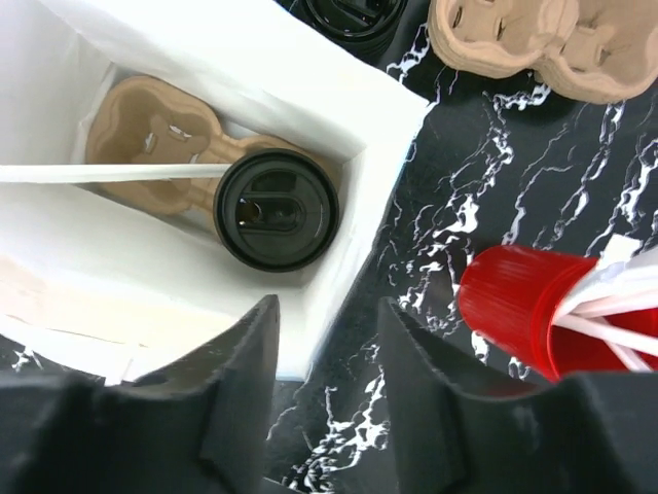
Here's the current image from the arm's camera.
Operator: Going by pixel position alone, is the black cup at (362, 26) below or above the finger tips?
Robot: Above.
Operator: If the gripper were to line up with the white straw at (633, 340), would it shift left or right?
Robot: Right.
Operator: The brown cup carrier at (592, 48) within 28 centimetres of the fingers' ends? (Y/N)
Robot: N.
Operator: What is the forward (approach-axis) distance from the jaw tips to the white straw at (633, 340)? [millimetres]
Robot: About 62 millimetres.
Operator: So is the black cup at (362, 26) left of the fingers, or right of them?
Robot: Right.
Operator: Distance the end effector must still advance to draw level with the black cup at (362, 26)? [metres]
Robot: About 0.281 metres.
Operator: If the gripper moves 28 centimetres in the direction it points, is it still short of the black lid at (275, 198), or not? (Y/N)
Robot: N.
